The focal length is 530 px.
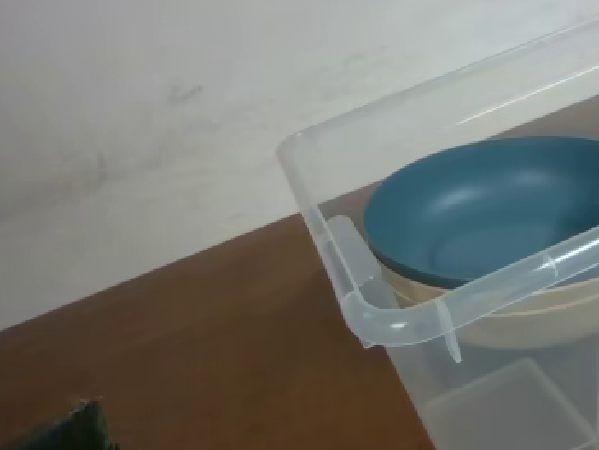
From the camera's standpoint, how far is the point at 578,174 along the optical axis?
0.387 m

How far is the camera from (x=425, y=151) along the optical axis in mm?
434

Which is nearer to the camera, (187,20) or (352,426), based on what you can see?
(352,426)

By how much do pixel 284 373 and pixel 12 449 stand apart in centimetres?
32.5

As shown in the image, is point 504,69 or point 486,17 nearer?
point 504,69

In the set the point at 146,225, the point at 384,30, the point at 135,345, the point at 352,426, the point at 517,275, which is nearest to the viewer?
the point at 517,275

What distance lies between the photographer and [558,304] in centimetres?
18.8

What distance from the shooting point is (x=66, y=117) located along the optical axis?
1.882 feet

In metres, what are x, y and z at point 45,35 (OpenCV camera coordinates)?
(-0.239, -0.180, 0.543)

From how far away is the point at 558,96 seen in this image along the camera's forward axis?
0.429m

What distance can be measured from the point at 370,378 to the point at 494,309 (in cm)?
19.7

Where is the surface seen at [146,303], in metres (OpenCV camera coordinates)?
(-0.157, 0.082, 0.579)

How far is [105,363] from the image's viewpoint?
1.648 ft

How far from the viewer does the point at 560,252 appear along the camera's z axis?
0.576 feet

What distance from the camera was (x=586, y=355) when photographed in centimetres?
21.3

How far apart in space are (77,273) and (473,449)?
0.507 metres

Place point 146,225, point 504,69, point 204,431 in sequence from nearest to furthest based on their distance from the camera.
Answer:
1. point 204,431
2. point 504,69
3. point 146,225

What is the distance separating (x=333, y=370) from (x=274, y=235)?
25.6 centimetres

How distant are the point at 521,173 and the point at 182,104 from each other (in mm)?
351

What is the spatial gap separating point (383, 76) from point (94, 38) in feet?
0.959

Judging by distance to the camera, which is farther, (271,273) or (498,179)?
(271,273)

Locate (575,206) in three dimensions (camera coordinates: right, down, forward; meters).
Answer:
(0.209, -0.015, 0.381)

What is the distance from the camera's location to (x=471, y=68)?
0.414 m
